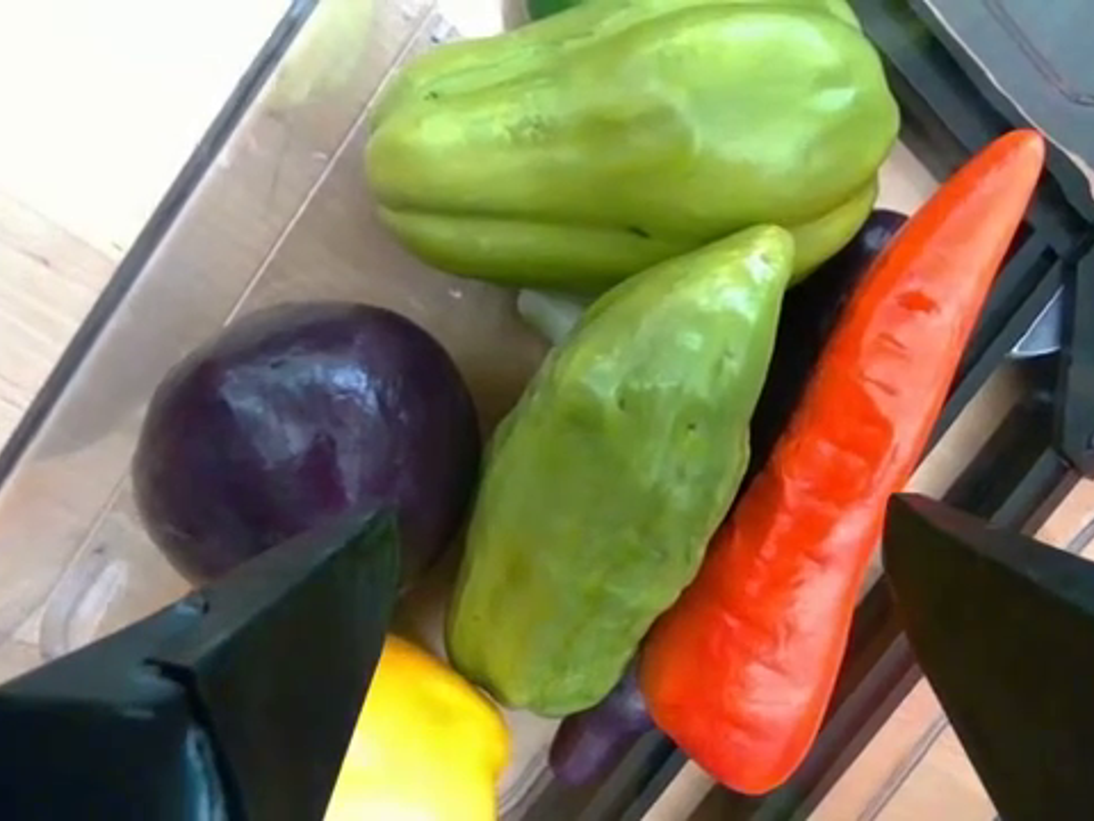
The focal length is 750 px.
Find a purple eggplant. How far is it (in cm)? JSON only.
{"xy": [301, 434], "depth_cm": 13.5}
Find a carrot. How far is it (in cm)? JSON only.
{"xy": [835, 457], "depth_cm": 14.7}
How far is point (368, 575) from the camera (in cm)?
9.4
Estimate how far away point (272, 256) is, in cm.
17.4
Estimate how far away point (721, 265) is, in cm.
12.6
